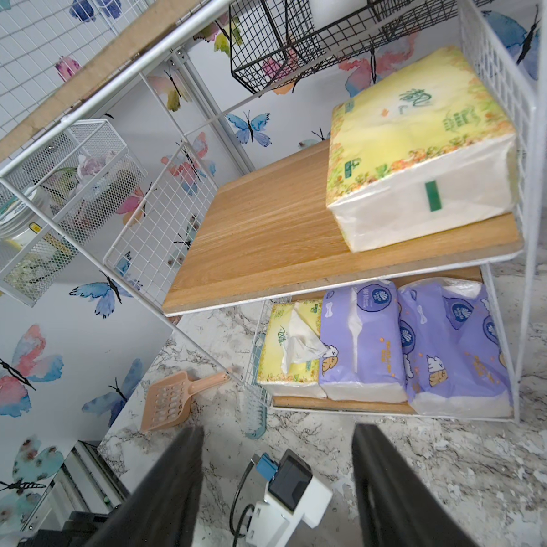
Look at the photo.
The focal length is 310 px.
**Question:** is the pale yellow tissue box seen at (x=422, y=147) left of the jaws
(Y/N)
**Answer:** N

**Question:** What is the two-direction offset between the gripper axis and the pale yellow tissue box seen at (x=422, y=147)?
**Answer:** 0.079 m right, then 0.071 m up

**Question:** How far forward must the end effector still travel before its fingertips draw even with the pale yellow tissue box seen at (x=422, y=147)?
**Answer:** around 0.110 m

